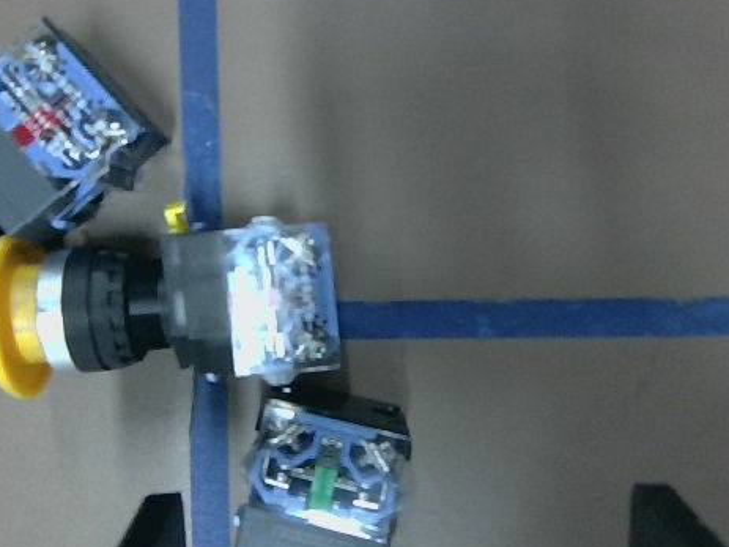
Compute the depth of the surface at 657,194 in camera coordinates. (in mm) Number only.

189

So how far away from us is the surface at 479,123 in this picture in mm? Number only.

187

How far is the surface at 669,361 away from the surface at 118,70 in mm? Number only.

160

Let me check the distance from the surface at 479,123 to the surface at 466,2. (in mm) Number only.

31

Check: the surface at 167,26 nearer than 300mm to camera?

yes

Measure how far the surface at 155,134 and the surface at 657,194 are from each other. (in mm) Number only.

127

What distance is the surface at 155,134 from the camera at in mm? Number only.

173

